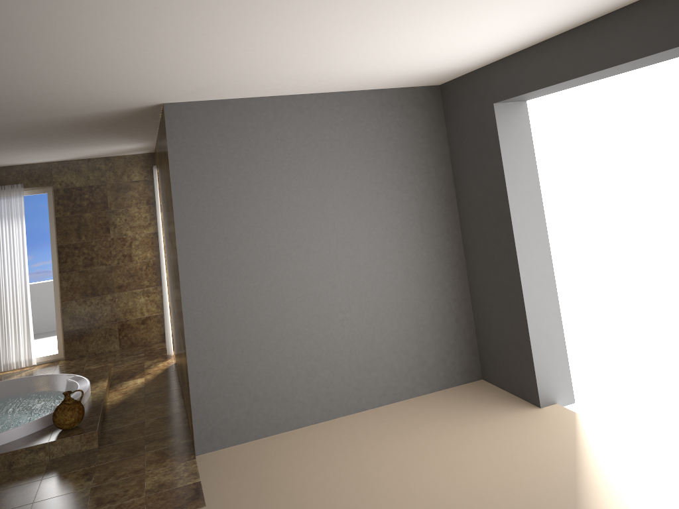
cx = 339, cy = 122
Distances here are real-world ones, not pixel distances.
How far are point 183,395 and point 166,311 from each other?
1777 millimetres

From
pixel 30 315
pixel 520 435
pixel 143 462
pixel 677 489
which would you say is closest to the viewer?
pixel 677 489

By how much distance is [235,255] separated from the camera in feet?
14.0

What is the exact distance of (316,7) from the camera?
2.47 m

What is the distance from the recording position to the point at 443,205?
4879mm

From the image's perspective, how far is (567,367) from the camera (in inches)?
165

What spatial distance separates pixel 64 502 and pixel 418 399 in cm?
252

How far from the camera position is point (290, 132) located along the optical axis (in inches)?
179

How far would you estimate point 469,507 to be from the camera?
9.77 feet

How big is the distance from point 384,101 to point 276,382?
7.69ft

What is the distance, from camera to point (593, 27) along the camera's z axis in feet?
10.9

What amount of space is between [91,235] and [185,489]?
15.0 feet

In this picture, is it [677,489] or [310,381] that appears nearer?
[677,489]

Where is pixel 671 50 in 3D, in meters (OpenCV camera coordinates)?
(1.67, -0.37, 2.88)

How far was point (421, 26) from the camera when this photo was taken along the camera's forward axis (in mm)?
2998

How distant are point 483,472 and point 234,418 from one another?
178 cm

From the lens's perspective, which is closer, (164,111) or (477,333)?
(164,111)

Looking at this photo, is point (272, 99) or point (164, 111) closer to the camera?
point (164, 111)

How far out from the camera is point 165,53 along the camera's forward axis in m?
2.89

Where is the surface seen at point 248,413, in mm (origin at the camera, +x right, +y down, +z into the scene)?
(-658, 2101, 4134)

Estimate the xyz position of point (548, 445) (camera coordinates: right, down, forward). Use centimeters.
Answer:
(128, 198, 352)

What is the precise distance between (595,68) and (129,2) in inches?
101

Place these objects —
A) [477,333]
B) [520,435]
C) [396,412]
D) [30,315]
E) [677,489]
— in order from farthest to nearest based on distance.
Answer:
[30,315], [477,333], [396,412], [520,435], [677,489]
